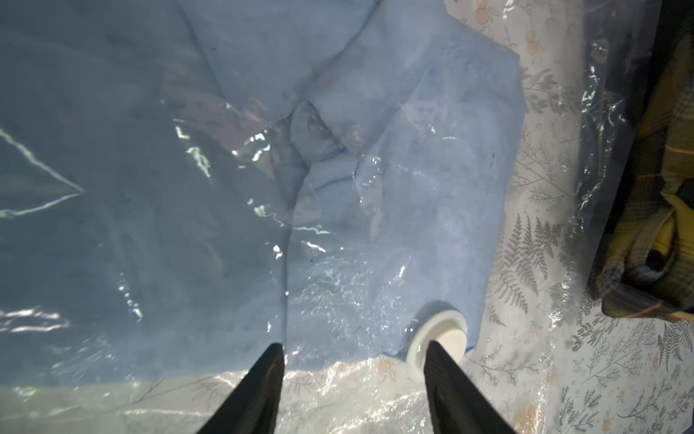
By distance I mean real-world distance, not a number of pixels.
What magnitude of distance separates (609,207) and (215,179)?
14.70 inches

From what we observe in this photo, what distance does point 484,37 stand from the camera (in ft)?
0.59

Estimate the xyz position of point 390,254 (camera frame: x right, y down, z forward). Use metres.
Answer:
(0.027, 0.024, 0.161)

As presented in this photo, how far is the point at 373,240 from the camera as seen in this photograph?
156mm

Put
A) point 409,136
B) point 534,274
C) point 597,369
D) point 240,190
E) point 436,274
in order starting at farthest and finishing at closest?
point 597,369
point 534,274
point 436,274
point 409,136
point 240,190

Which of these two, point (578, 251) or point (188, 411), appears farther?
point (578, 251)

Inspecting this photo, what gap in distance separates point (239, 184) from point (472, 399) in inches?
5.15

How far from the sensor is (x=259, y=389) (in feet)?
0.23

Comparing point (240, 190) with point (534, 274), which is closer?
point (240, 190)

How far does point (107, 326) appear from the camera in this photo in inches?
4.77

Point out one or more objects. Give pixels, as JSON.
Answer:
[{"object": "valve cap", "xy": [443, 334]}]

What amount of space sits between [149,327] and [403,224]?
152 mm

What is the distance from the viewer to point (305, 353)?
159 mm

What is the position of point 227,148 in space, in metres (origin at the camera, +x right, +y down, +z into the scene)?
(-0.065, -0.033, 0.129)

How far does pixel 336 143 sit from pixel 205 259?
9.4 centimetres

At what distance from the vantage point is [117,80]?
0.370ft

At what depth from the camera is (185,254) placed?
5.08 inches

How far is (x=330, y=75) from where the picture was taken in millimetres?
139
